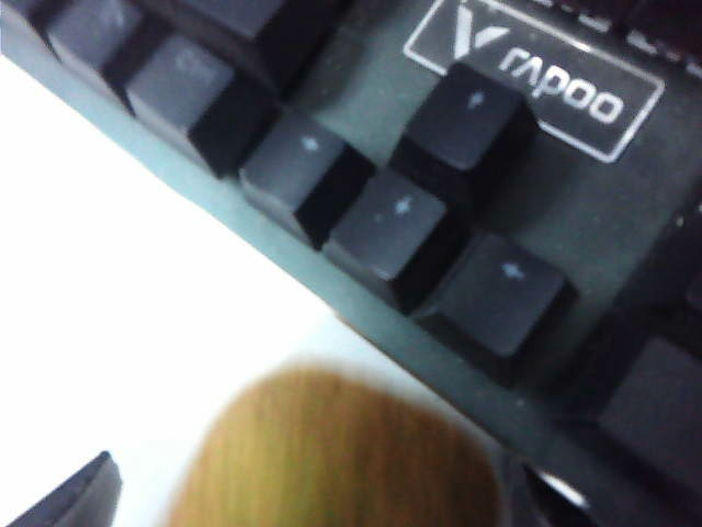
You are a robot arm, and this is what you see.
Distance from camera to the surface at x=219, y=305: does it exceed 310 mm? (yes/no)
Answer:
No
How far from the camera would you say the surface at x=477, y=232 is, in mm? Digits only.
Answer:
80
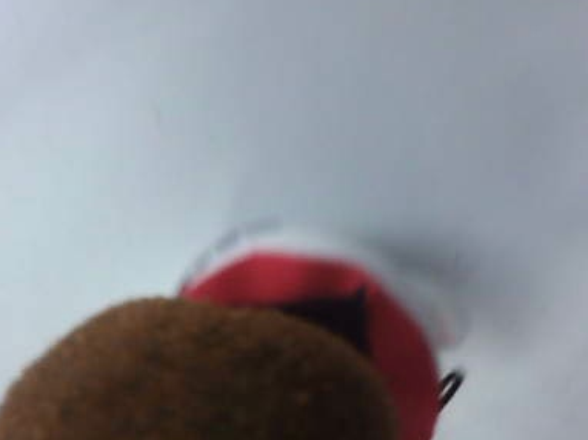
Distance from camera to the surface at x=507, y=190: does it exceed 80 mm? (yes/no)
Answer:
Yes
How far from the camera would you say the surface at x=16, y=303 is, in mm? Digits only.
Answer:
180
